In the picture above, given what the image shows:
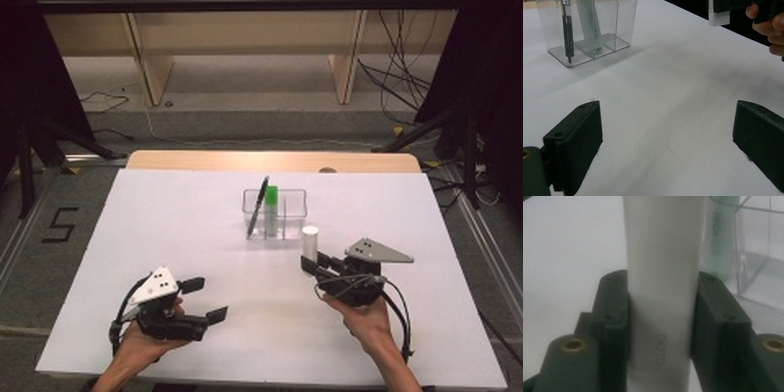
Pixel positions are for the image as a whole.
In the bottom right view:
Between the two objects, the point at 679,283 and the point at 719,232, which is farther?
the point at 719,232

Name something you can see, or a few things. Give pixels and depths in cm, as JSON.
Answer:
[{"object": "tube", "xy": [664, 210], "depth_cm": 7.5}]

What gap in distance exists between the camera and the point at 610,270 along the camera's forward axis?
1.061ft

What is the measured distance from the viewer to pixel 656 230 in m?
0.077

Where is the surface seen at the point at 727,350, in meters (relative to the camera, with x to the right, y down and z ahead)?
(0.017, 0.013, 0.076)

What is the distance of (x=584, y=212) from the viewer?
43.6 cm

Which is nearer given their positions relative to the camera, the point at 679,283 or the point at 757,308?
the point at 679,283

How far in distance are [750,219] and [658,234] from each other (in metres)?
0.143

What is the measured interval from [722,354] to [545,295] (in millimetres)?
270

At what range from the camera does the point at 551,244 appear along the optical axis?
38.5cm

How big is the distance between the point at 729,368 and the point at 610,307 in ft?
0.109

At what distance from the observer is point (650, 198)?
0.242ft

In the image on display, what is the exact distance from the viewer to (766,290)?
0.240 meters

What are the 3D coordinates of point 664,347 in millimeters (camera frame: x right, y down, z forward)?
(3, 15, 91)

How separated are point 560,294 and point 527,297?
38mm

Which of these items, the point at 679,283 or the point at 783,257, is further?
the point at 783,257

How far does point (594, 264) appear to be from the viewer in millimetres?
336

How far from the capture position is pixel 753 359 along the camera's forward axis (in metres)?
0.070
